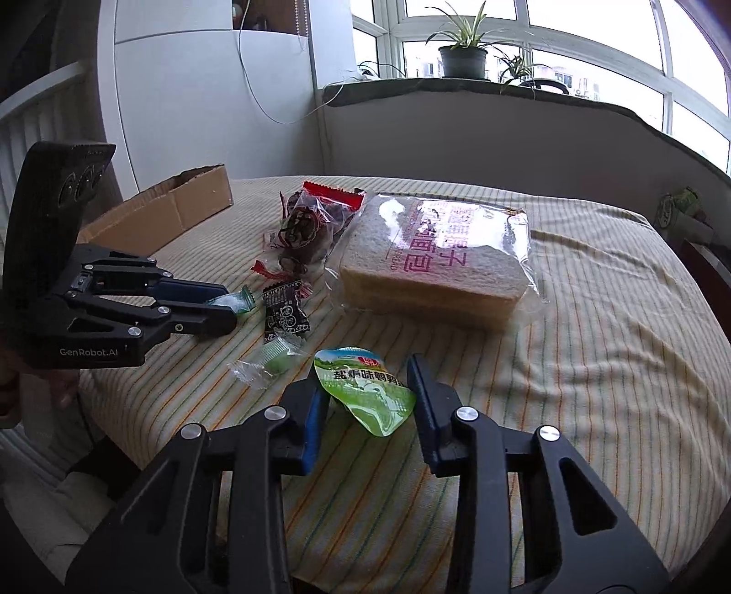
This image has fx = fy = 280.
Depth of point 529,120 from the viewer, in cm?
About 53.3 cm from the camera.
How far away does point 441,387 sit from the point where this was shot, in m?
Approximately 0.093 m.
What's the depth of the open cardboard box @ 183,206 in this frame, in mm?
The depth is 298 mm.
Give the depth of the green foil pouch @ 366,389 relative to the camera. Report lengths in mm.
Somewhere near 91 mm.
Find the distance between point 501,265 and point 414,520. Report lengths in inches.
About 4.6 in, straight-line.
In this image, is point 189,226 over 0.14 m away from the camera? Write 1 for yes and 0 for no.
1
